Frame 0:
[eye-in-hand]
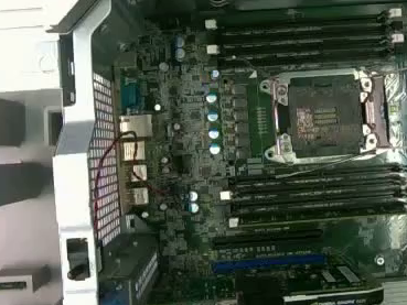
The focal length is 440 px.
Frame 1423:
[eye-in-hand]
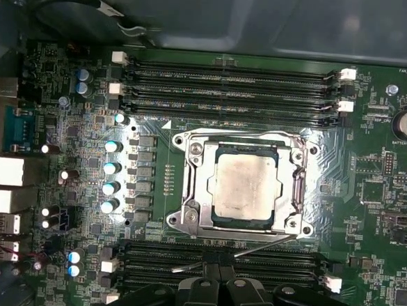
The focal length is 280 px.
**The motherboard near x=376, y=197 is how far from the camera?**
197 mm

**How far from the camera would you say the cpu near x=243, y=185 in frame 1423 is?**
187 mm

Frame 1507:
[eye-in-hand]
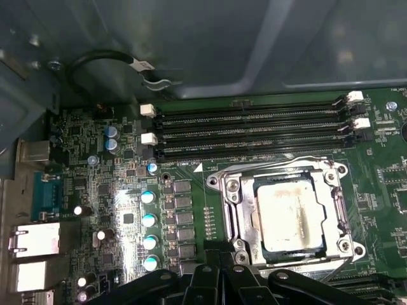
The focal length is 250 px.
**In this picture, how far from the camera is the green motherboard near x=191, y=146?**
182 mm

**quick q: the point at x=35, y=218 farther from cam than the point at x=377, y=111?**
nope

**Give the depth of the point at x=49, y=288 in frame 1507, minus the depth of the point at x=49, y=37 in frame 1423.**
-45 mm

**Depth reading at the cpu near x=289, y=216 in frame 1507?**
167 mm

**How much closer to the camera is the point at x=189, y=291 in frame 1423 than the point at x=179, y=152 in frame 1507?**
75 mm

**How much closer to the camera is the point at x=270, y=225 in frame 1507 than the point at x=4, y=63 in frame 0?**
217 mm

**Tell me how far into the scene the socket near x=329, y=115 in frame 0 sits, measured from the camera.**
352 mm

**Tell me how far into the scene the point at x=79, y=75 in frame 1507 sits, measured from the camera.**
146 mm

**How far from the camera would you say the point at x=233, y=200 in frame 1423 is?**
187 mm

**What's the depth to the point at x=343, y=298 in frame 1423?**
196 mm

